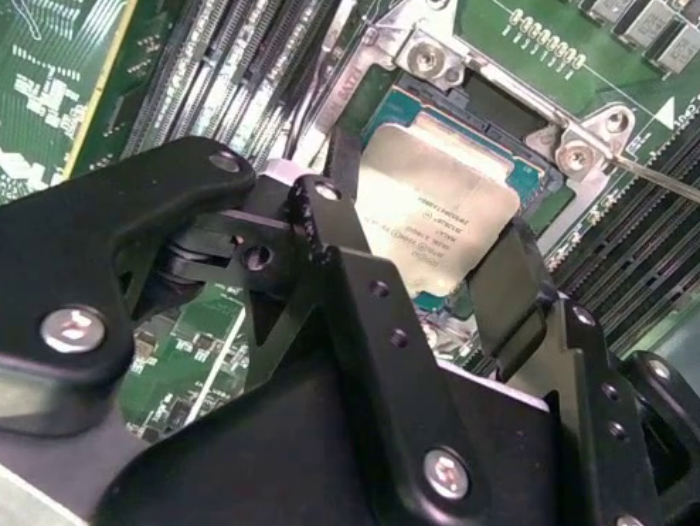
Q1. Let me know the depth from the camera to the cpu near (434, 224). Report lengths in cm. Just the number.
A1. 14.5

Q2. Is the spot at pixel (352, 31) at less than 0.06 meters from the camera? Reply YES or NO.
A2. NO

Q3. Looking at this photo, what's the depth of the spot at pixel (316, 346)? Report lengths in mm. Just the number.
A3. 93

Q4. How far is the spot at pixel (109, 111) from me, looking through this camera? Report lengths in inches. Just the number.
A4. 4.8

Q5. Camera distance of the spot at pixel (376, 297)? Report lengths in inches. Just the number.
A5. 3.3

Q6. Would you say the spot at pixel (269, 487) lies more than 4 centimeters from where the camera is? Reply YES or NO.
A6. YES

